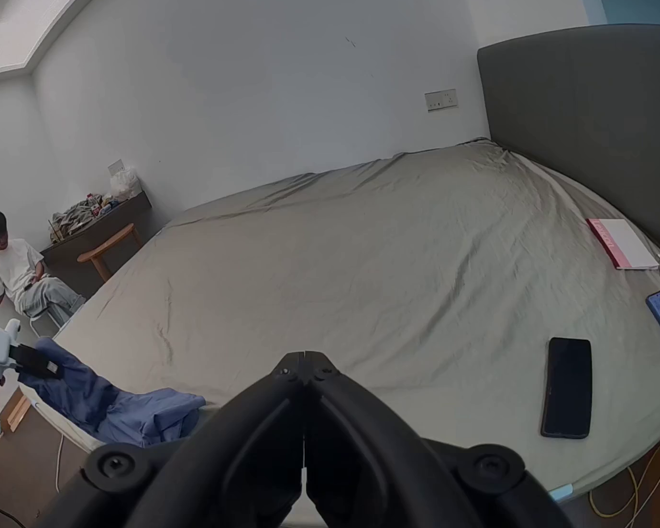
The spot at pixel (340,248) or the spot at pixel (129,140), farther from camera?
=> spot at pixel (129,140)
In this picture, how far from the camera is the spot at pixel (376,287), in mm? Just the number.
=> 573
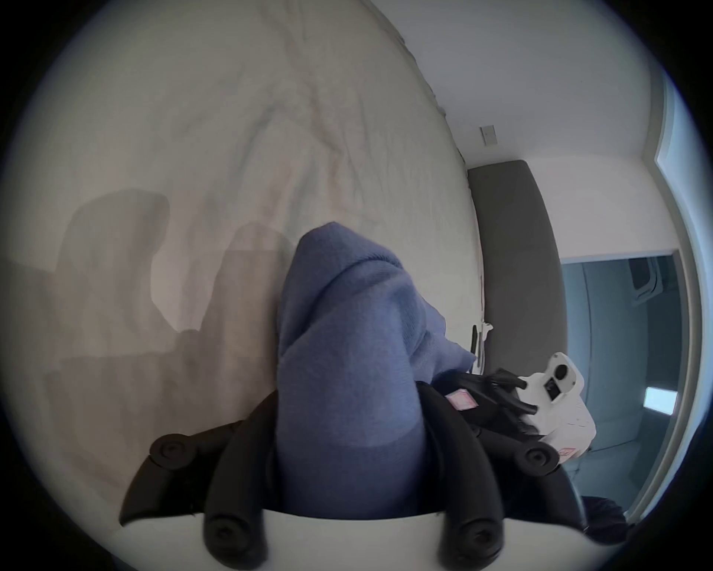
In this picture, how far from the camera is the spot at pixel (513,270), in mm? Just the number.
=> 981
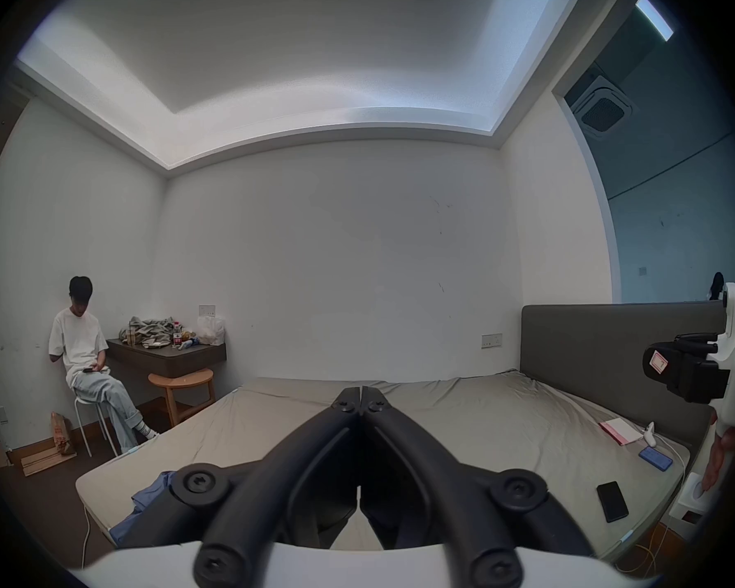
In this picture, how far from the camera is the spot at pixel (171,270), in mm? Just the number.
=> 1646
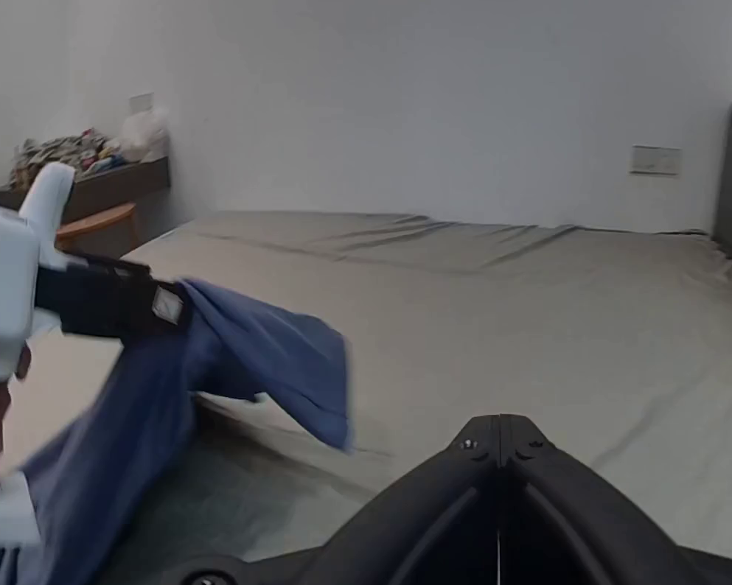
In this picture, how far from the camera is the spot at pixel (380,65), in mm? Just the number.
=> 1310
